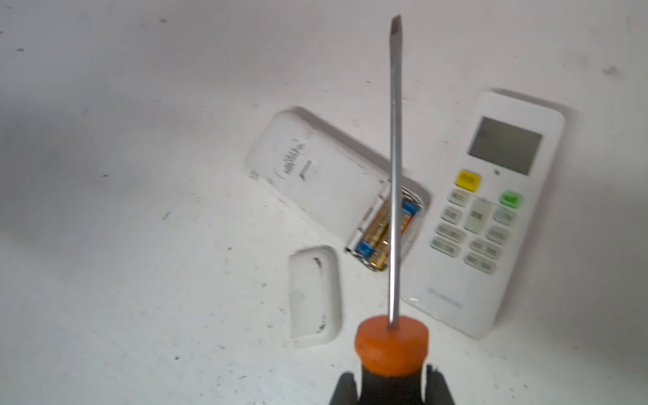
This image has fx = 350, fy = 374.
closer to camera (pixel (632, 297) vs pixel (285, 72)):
pixel (632, 297)
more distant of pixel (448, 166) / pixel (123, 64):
pixel (123, 64)
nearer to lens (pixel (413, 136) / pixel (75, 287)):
pixel (413, 136)
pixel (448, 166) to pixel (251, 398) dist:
18.4 centimeters
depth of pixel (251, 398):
23.6 centimeters
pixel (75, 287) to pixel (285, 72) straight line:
23.2 centimeters
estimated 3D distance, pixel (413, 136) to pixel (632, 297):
15.1 centimeters
